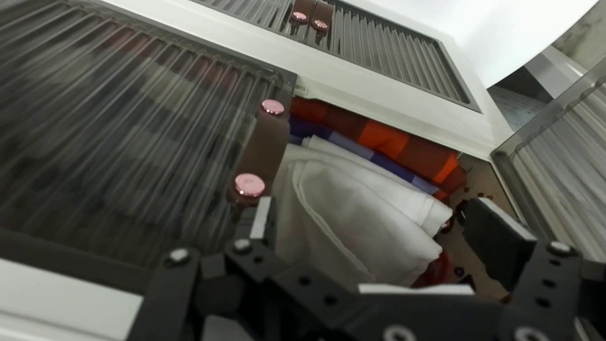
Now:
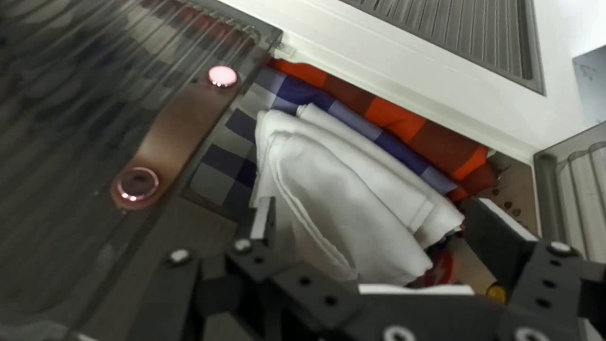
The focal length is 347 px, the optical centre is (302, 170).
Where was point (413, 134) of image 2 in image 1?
[399, 150]
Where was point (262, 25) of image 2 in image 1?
[283, 71]
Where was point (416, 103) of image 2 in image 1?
[404, 122]
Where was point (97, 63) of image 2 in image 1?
[169, 105]
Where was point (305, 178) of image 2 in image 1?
[324, 196]
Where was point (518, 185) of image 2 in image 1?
[484, 177]
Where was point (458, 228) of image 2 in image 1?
[444, 224]
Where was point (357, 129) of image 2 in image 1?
[354, 151]
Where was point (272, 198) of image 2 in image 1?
on the gripper
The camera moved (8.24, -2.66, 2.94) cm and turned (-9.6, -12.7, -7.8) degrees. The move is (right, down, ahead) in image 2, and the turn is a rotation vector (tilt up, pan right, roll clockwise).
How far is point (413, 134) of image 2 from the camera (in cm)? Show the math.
Match in image 1: (399, 150)
Lens distortion: small
With the camera's turn undone = (399, 150) rotated by (9.6, 12.7, 7.8) degrees = (499, 106)
Disparity in x = 499 - 413 = 86 px
Pixels from centre = 499 - 302 = 197 px
Depth = (focal length * move right - pixels from centre * move ahead) / disparity = (347 * 8.24 - 197 * 2.94) / 86 = (2859.28 - 579.18) / 86 = 2280.1 / 86 = 26.5 cm
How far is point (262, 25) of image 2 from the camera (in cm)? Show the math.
Match in image 1: (283, 71)
Lens distortion: small
With the camera's turn undone = (283, 71) rotated by (9.6, 12.7, 7.8) degrees = (381, 5)
Disparity in x = 381 - 262 = 119 px
Pixels from centre = 381 - 302 = 79 px
Depth = (focal length * move right - pixels from centre * move ahead) / disparity = (347 * 8.24 - 79 * 2.94) / 119 = (2859.28 - 232.26) / 119 = 2627.02 / 119 = 22.1 cm
